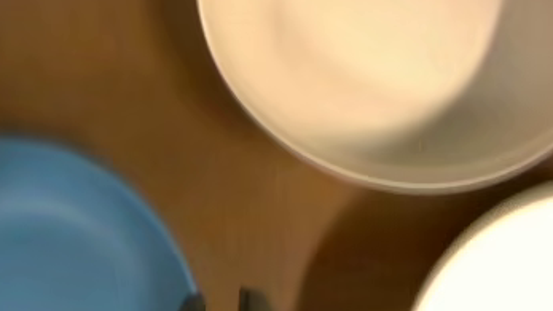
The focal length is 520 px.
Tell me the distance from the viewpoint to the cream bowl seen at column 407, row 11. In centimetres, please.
Looks like 30.3 cm.
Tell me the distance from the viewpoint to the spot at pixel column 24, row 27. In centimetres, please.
Looks like 28.5 cm.
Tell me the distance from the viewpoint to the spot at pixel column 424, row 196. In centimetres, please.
Looks like 28.5 cm.
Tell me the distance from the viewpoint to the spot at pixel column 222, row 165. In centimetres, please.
Looks like 27.9 cm.
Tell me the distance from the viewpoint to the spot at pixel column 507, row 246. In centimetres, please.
Looks like 27.5 cm.
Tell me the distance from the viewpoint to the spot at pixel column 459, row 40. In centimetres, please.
Looks like 30.3 cm.
